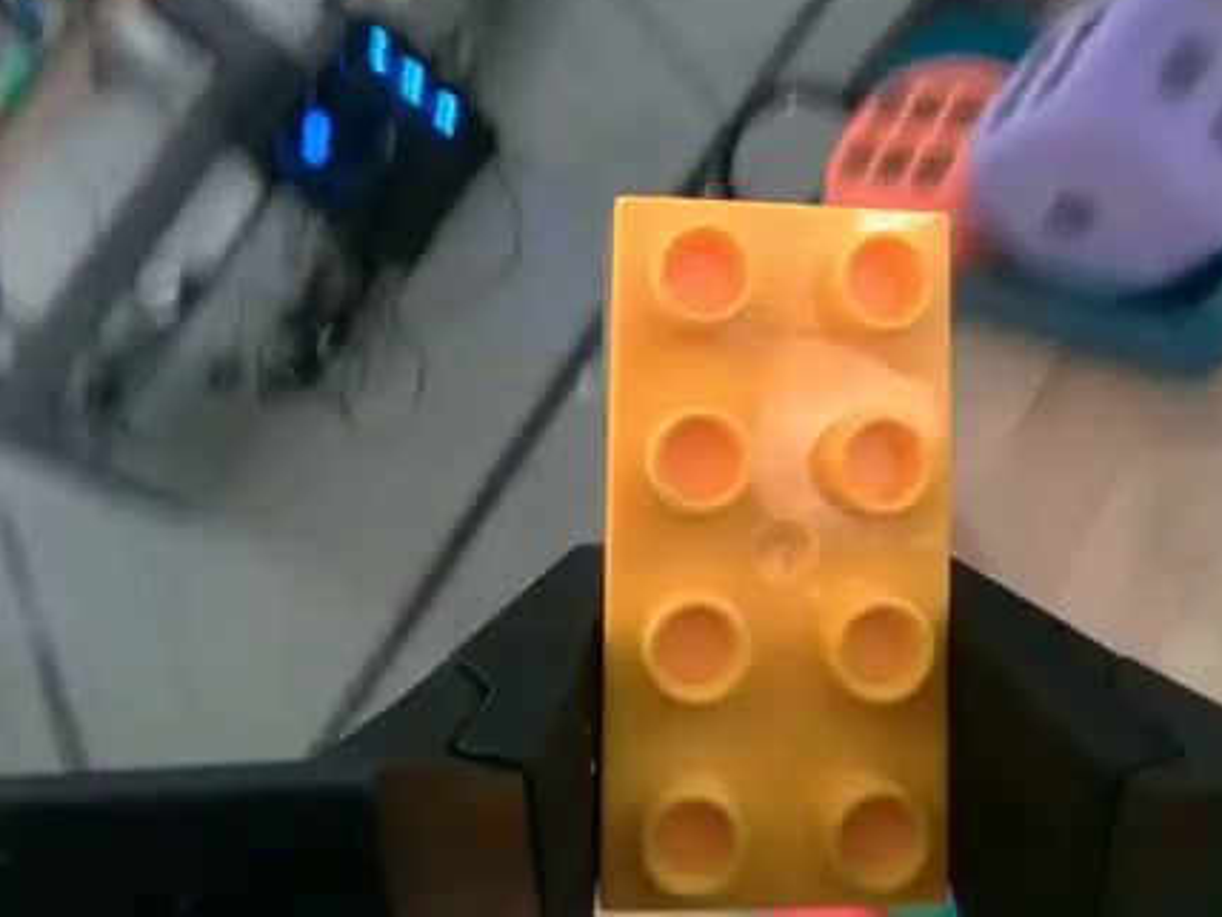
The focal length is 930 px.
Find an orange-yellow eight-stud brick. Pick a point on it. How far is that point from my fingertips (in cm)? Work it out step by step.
Where the fingertips would meet: pixel (752, 574), depth ~ 11.0 cm
Orange-yellow eight-stud brick: pixel (780, 461), depth ~ 8.4 cm
Forward = object depth - fingertip depth = 8.4 - 11.0 = -2.6 cm
Right of the fingertips ~ 0.0 cm
Down from the fingertips ~ -1.5 cm
Total distance = sqrt(forward**2 + right**2 + down**2) = sqrt((-2.6)**2 + 0.0**2 + (-1.5)**2) = 3.0 cm
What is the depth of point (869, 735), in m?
0.083
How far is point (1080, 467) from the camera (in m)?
0.371
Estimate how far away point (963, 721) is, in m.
0.081
